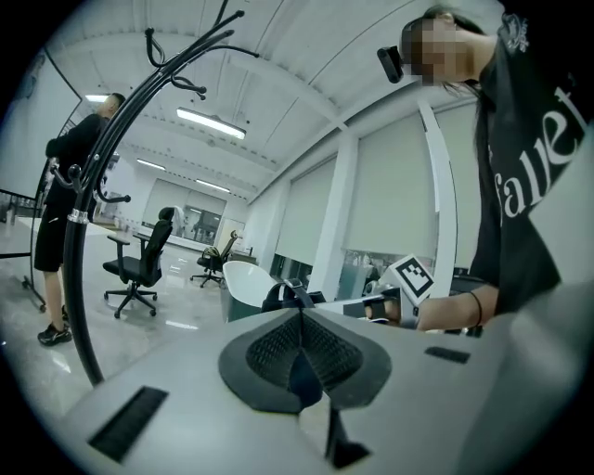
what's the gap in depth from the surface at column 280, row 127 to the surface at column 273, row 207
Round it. 1.1 m.
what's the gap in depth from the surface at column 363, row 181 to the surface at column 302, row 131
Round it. 0.7 m.
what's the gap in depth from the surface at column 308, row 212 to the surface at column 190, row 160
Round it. 1.1 m.
